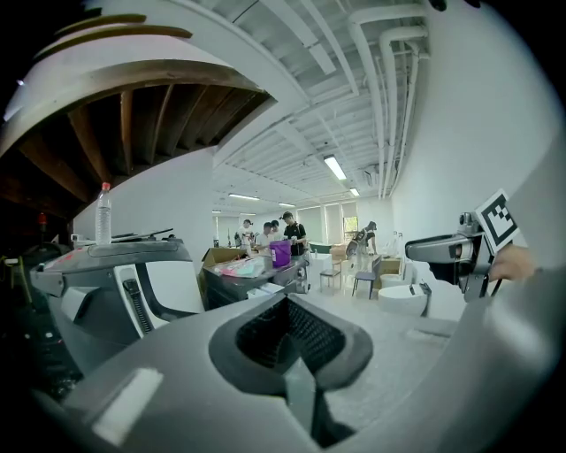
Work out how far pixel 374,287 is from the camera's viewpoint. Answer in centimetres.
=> Roughly 226.4 centimetres.
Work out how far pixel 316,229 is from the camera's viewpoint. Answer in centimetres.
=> Roughly 547.4 centimetres.
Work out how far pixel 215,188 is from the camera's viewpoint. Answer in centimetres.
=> Roughly 396.2 centimetres.
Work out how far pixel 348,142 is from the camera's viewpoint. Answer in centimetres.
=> Roughly 197.0 centimetres.
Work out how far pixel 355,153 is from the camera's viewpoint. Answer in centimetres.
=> Roughly 231.3 centimetres.
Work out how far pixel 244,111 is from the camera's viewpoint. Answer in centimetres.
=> Roughly 128.0 centimetres.
